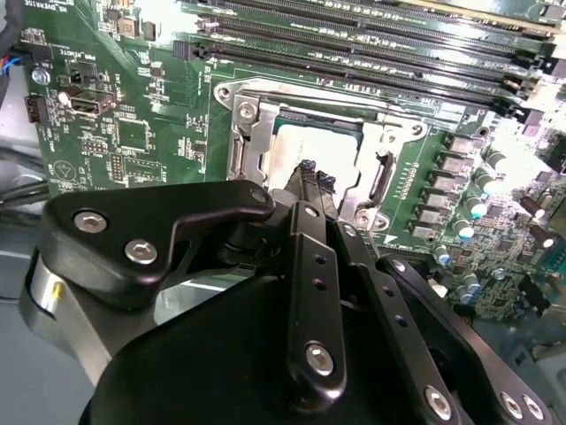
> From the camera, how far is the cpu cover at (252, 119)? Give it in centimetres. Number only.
16.5
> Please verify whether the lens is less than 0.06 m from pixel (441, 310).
no
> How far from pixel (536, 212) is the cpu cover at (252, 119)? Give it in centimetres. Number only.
15.0
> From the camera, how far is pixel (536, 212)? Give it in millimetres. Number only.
176
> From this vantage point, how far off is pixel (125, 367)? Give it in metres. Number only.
0.054
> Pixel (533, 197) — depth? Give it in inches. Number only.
7.3
